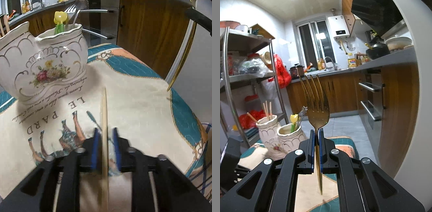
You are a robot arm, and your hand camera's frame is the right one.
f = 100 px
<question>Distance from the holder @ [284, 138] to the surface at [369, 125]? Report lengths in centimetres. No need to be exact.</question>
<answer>Around 90 cm, point to point.</answer>
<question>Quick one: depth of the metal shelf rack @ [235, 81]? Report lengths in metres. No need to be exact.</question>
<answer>Roughly 0.42 m from the viewpoint.</answer>
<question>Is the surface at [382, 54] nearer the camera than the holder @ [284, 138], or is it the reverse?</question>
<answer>Pretty sure it's the holder @ [284, 138].</answer>
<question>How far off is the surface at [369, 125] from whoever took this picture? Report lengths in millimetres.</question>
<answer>Maybe 943 mm.</answer>
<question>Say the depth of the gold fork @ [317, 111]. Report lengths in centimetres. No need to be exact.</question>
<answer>I'd estimate 12 cm.</answer>
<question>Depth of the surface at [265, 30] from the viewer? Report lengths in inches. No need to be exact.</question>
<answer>About 25 in from the camera.</answer>
